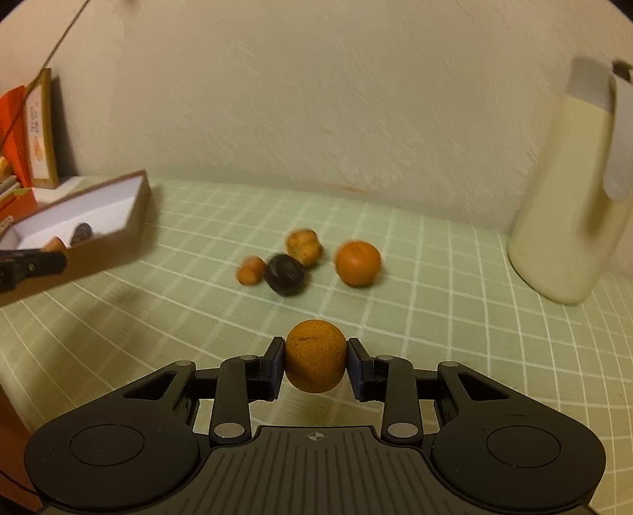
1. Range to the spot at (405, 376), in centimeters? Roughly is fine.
Somewhere near 8 centimeters.
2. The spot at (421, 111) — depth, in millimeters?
Roughly 319 millimeters.
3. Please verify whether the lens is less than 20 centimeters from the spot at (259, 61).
nope
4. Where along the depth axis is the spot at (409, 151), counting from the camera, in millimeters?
The camera is 359 millimeters from the spot at (409, 151).
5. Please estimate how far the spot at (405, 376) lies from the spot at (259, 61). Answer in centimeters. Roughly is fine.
About 43 centimeters.
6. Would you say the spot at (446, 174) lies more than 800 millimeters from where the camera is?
nope
